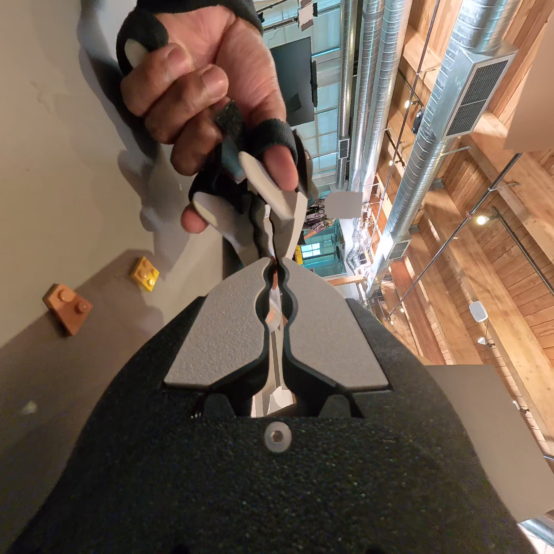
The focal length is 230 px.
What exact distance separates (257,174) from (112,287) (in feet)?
0.330

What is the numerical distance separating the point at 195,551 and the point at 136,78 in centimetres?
20.2

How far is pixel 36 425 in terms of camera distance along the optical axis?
7.9 centimetres

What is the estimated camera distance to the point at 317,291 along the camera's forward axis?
0.325ft

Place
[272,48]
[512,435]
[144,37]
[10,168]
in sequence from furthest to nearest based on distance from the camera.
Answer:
[272,48]
[512,435]
[144,37]
[10,168]

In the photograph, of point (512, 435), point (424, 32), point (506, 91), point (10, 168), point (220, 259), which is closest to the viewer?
point (10, 168)

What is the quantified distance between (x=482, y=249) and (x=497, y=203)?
0.692 m

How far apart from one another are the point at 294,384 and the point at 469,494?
43 millimetres

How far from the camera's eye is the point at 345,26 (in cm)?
482.5

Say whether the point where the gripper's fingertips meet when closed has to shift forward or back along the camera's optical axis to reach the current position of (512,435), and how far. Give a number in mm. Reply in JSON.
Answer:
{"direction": "forward", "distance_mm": 397}

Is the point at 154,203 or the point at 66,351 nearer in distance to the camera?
the point at 66,351

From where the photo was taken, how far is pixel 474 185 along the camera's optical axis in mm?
3267

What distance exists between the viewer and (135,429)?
5.4 centimetres

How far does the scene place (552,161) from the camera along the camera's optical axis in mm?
2247

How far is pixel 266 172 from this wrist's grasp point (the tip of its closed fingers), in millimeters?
57

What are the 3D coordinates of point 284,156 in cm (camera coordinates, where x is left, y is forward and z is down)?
(-0.5, 14.9, -7.7)

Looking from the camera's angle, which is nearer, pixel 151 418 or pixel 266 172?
pixel 151 418

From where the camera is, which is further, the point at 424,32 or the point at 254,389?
the point at 424,32

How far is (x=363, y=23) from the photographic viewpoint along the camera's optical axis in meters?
3.991

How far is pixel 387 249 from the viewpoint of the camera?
182.19 inches

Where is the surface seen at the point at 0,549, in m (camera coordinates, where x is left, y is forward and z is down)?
(0.079, 0.066, 0.078)

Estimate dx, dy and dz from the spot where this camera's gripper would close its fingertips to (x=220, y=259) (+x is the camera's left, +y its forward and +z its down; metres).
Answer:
(0.069, 0.137, -0.012)

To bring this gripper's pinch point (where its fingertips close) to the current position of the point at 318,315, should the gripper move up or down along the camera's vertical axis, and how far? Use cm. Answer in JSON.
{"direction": "down", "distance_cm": 2.4}

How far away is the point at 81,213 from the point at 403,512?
153 millimetres

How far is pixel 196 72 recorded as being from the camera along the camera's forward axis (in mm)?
140

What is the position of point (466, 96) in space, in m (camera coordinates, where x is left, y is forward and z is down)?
(-1.740, 2.132, -1.655)

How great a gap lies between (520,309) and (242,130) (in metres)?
4.157
